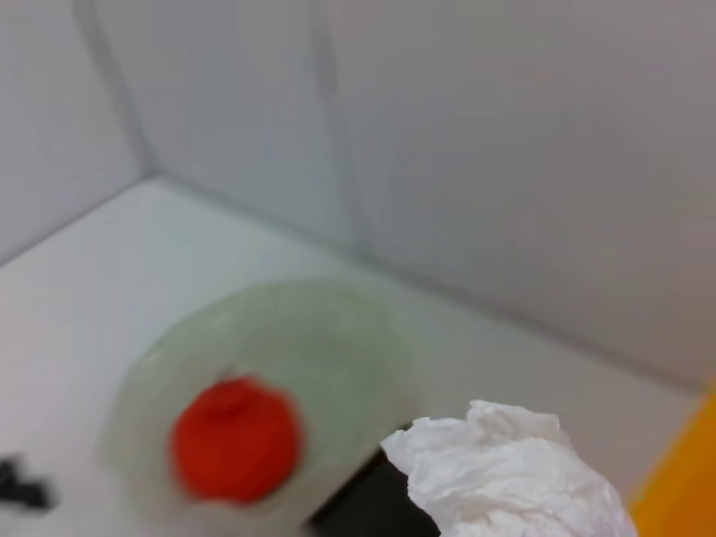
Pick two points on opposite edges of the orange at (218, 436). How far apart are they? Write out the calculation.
True size: about 8.5 cm
Edge pixels: (173, 430), (299, 448)
Apparent size = sqrt((299 - 173)^2 + (448 - 430)^2) = 127 px
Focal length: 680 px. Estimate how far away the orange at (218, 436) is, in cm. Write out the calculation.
Distance from the camera = focal length * true size / apparent size = 680 * 8.5 / 127 = 45.5 cm
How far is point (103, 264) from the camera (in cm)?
74.9
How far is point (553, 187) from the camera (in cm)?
45.6
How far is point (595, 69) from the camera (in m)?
0.386
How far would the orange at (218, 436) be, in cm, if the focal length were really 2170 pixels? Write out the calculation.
Distance from the camera = focal length * true size / apparent size = 2170 * 8.5 / 127 = 145.2 cm
